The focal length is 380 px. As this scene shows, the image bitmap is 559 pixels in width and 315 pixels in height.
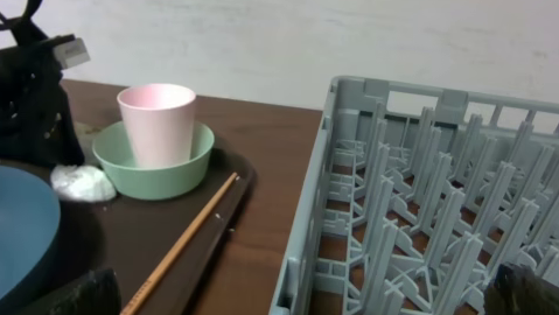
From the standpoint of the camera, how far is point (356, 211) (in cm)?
37.2

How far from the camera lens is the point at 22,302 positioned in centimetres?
24.4

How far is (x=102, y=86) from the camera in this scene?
63.8cm

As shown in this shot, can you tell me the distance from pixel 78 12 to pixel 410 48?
0.511 metres

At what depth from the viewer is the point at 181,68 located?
2.028 feet

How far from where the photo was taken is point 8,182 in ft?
1.092

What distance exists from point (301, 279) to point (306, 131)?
352 millimetres

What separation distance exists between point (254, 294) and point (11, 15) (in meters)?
0.623

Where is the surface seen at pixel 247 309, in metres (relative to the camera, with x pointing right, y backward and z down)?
(-0.023, -0.278, 0.112)

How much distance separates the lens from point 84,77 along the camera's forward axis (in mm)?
657

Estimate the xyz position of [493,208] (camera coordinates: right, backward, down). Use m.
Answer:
(0.190, -0.325, 0.045)

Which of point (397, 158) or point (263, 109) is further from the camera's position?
point (263, 109)

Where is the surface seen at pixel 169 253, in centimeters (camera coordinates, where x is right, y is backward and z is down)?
(-8.9, -31.2, 7.9)

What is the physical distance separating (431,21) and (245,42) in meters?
0.271

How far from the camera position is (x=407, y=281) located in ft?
0.930

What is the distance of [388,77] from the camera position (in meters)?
0.567

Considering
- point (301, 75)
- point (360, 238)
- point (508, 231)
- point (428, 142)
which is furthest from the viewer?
point (301, 75)

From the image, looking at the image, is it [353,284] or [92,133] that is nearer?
[353,284]

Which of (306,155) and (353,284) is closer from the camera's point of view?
(353,284)

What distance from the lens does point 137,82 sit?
0.644m

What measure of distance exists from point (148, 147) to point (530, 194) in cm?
38.5

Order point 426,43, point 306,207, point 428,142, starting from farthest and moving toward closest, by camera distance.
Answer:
1. point 426,43
2. point 428,142
3. point 306,207

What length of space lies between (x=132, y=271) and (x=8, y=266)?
92 mm
